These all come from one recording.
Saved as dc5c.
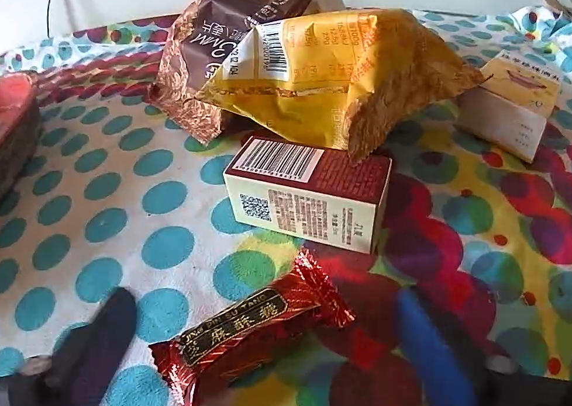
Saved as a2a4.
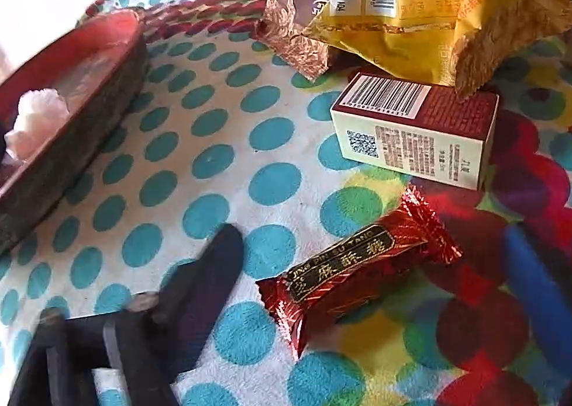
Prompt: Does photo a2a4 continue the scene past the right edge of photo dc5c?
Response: No

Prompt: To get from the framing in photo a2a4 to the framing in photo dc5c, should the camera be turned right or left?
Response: Right

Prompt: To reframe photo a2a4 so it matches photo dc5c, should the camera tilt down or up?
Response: Up

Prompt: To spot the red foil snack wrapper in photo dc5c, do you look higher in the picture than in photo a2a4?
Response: No

